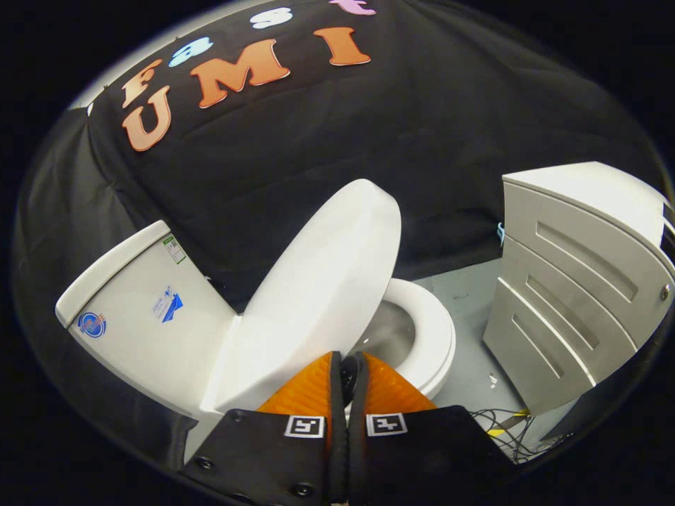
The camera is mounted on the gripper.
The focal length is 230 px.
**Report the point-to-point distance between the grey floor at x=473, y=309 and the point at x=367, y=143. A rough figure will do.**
857 mm

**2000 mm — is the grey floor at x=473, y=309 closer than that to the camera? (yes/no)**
yes

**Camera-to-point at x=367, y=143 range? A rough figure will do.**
821 mm

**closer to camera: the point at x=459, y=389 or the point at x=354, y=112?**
the point at x=459, y=389

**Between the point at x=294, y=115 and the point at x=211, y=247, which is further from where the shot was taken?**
the point at x=211, y=247

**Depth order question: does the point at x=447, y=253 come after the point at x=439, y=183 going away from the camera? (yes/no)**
yes

